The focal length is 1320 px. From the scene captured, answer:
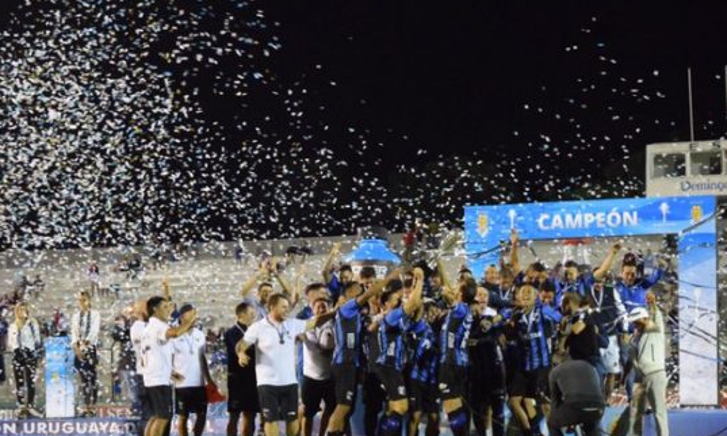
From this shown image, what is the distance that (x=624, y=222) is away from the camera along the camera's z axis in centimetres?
2182

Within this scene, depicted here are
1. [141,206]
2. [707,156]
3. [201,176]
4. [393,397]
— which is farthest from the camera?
[707,156]

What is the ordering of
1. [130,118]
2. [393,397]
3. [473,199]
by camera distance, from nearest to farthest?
[393,397], [130,118], [473,199]

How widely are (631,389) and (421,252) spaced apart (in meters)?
10.5

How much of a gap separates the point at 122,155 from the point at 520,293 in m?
13.3

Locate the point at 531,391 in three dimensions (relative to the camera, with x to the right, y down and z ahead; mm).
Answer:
(1990, 2063, 15640)

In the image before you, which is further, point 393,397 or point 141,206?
point 141,206

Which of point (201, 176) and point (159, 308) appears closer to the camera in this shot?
point (159, 308)

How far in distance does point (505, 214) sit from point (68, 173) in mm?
9096

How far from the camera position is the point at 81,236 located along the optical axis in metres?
43.5

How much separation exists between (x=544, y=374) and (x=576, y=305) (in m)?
2.34

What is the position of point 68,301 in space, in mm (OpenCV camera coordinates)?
(-8426, 2377, 37791)

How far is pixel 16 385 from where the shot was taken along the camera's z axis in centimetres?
2403

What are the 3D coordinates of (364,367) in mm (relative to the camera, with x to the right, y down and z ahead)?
(16, 1735, 15316)

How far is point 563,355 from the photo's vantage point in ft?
45.0

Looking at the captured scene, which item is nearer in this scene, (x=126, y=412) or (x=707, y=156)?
(x=126, y=412)

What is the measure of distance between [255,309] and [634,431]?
5.03m

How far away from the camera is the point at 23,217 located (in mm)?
33362

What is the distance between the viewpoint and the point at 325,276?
16.9 meters

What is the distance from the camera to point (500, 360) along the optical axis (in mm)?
15660

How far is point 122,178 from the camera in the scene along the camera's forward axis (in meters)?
29.4

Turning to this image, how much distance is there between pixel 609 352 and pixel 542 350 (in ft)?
5.84

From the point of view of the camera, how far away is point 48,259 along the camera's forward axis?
1595 inches
